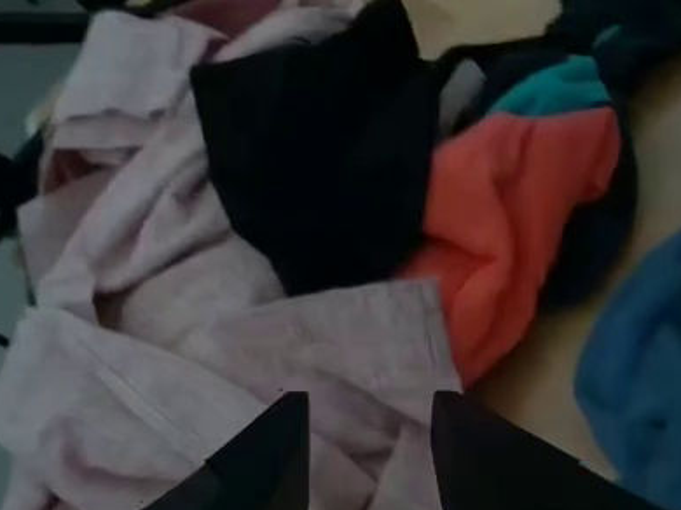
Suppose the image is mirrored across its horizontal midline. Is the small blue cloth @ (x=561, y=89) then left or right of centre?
Right

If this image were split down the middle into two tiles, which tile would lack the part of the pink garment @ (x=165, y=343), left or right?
Right

